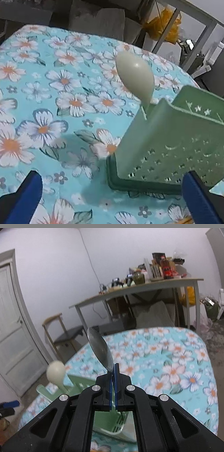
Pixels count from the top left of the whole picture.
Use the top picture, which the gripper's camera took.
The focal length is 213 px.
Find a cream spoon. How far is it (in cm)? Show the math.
Position in the image: (135, 78)
Endpoints: (117, 54), (153, 93)
Size in pixels = √((153 − 117)² + (93 − 54)²) = 53 px
Real size ≈ 5.7 cm
Depth = focal length × real size / size in pixels = 213 × 5.7 / 53 = 22.9 cm
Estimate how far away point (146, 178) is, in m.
0.261
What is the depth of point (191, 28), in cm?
194.7
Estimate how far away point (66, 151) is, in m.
0.273
